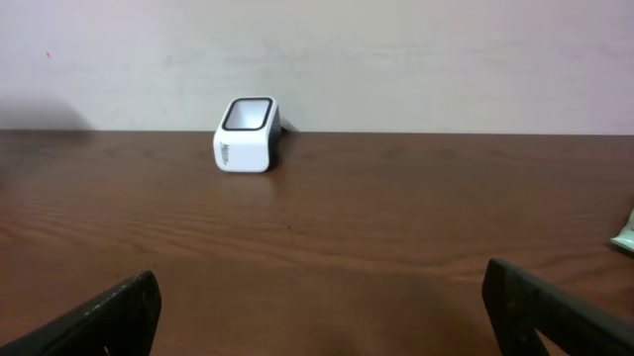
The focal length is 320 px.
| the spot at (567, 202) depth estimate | 39 centimeters |
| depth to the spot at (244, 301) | 30 centimeters |
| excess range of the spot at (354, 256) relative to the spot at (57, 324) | 27 centimeters |
